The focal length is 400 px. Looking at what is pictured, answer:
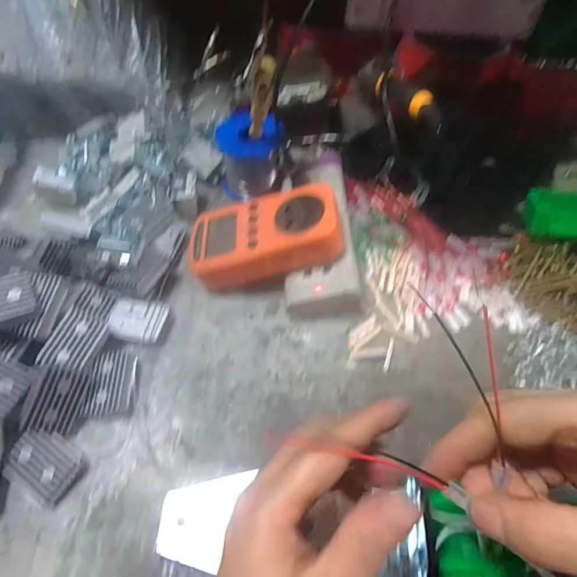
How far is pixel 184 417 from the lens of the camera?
0.296 meters

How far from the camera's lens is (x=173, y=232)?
0.376 m

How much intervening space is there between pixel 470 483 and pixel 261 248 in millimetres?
211

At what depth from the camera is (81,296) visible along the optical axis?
0.320 metres

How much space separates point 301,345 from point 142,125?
300 millimetres

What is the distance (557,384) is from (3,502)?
1.304ft

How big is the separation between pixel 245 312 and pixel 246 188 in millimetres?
151

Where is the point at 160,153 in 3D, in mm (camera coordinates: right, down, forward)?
(-133, -140, 416)

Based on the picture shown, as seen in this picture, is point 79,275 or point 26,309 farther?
point 79,275

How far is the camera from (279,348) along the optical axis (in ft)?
1.071

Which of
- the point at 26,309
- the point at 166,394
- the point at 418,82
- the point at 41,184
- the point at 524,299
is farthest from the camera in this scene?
the point at 418,82

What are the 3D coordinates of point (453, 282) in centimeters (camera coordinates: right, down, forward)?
(14.5, -0.5, 35.1)

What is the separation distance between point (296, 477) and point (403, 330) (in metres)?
0.194

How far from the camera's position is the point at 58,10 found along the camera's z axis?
36.8 cm

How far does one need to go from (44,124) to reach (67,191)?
0.172m

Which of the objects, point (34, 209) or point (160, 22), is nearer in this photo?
point (34, 209)

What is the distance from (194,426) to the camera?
292mm

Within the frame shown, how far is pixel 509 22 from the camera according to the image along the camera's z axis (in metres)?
0.418

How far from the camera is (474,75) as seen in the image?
43.8 cm

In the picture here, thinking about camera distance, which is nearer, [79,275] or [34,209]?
[79,275]

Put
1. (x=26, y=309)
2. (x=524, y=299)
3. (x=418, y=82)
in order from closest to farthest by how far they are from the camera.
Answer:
(x=26, y=309) → (x=524, y=299) → (x=418, y=82)

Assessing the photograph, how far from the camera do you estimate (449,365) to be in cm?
31.3

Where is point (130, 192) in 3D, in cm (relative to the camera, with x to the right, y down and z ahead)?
(-15.2, -9.2, 38.4)
